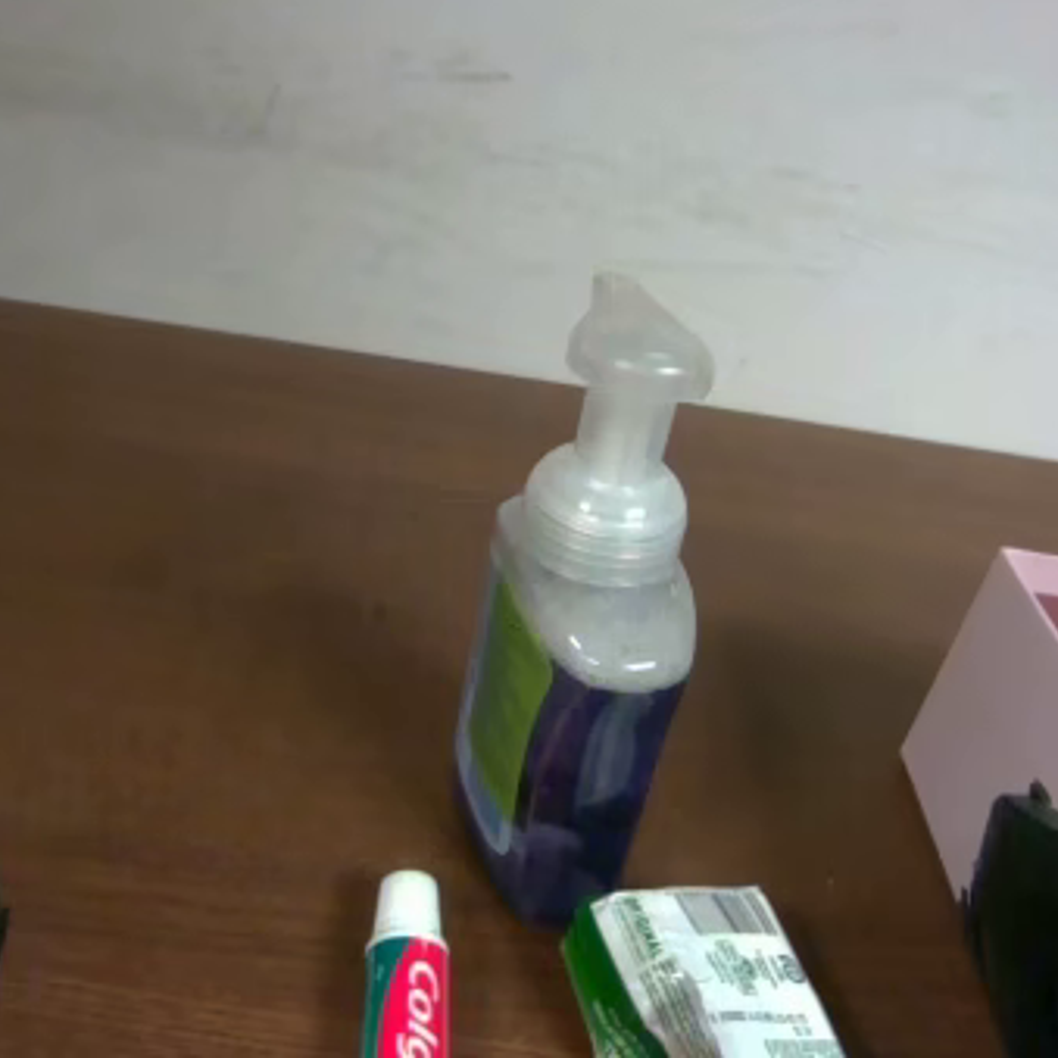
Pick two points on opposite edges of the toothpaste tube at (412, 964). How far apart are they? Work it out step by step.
Real size ≈ 2.0 cm
Edge pixels: (366, 964), (447, 964)
Size in pixels = 447 - 366 = 81 px
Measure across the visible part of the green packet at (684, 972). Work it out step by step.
Real size ≈ 5.8 cm
Edge pixels: (569, 972), (803, 972)
Size in pixels = 803 - 569 = 234 px
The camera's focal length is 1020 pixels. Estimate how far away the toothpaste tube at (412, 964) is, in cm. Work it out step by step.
Distance from the camera = focal length * real size / size in pixels = 1020 * 2.0 / 81 = 25.2 cm
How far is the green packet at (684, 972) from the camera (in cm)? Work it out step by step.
Distance from the camera = focal length * real size / size in pixels = 1020 * 5.8 / 234 = 25.3 cm
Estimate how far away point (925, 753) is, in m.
0.354
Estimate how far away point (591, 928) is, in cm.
25.8
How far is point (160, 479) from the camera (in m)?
0.469
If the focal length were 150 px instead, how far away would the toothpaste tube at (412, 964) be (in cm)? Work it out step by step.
Distance from the camera = focal length * real size / size in pixels = 150 * 2.0 / 81 = 3.7 cm
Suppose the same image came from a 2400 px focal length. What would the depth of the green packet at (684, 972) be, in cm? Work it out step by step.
Distance from the camera = focal length * real size / size in pixels = 2400 * 5.8 / 234 = 59.5 cm
